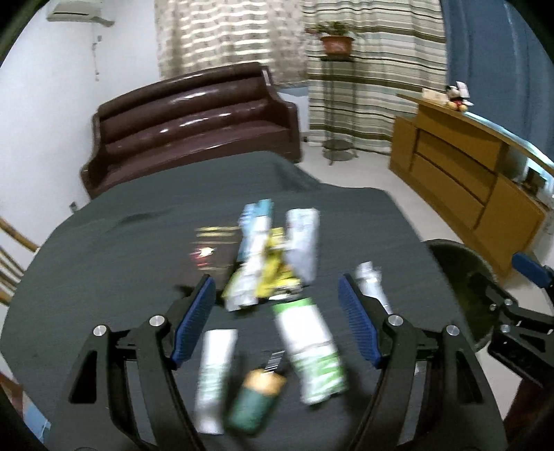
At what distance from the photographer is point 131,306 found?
0.606ft

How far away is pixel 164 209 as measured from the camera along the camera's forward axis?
0.32 metres

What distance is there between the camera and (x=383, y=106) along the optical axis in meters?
1.58

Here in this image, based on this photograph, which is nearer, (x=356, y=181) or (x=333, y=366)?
(x=333, y=366)

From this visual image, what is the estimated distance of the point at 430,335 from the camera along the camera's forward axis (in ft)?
0.21

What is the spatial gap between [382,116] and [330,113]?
0.51 meters

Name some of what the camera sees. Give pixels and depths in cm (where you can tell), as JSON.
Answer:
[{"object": "desk", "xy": [121, 263], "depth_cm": 23.6}, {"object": "trash", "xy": [273, 263], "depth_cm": 20.5}, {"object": "green-and-white packet", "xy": [311, 347], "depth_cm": 12.8}, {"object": "white tube-like packet", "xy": [215, 374], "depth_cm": 13.0}, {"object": "air conditioner", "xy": [80, 10]}, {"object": "dark brown leather sofa", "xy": [194, 121], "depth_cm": 168.2}]

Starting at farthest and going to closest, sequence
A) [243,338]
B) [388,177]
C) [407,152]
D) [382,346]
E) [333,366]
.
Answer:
[388,177] → [407,152] → [243,338] → [333,366] → [382,346]

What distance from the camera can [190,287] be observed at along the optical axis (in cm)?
18.2

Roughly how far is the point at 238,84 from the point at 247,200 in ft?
6.46

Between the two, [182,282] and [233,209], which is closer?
[182,282]

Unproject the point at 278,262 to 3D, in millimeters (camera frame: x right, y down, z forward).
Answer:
(0, 37, 204)

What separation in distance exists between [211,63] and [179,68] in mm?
368

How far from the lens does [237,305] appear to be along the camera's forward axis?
0.17m

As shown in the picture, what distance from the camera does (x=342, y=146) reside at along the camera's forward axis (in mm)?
1777

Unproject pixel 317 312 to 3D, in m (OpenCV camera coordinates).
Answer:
(0.035, 0.078, 0.175)

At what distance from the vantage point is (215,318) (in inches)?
7.01

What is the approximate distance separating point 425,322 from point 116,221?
1.519 feet
